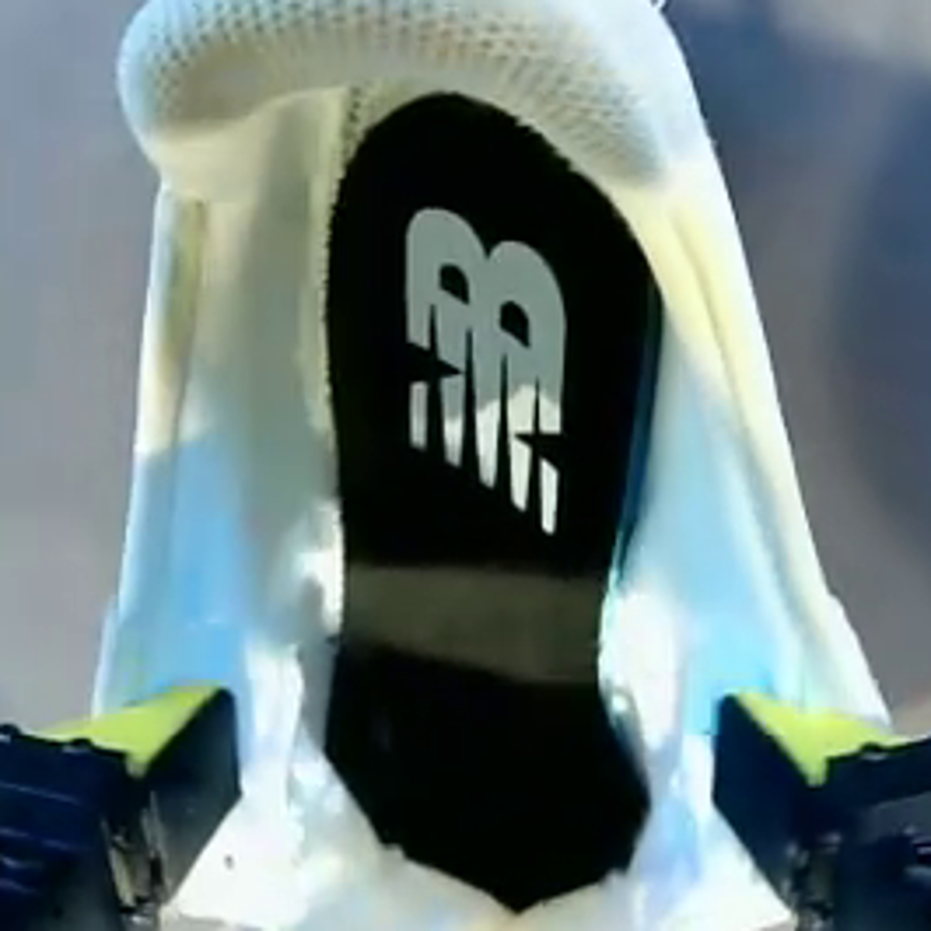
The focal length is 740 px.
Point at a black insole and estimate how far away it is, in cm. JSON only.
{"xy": [491, 295], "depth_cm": 12.3}
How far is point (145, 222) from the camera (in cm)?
16.5
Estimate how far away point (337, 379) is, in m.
0.13
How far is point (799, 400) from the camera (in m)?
0.17
